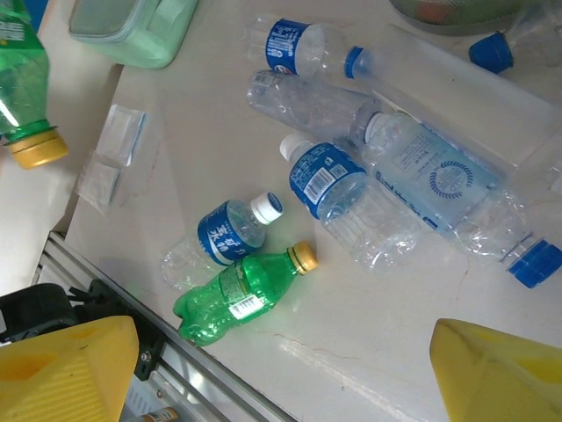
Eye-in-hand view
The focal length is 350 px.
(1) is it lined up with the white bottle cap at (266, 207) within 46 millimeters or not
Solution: No
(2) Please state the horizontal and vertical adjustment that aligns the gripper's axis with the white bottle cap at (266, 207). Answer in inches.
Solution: Left: 0.7 inches and down: 3.2 inches
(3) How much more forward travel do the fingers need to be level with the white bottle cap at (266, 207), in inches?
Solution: 9.7 inches
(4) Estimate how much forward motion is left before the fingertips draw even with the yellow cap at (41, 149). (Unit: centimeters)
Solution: 13.6 centimeters
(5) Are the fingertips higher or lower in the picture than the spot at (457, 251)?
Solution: Lower
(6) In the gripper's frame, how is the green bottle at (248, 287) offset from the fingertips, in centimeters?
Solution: Left: 3.3 centimeters, down: 14.4 centimeters and forward: 19.5 centimeters
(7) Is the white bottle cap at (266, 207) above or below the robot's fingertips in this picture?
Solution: Above
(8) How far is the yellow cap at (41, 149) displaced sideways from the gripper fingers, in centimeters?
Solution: Left: 15.0 centimeters
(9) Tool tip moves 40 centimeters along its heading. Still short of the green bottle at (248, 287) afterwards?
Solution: No
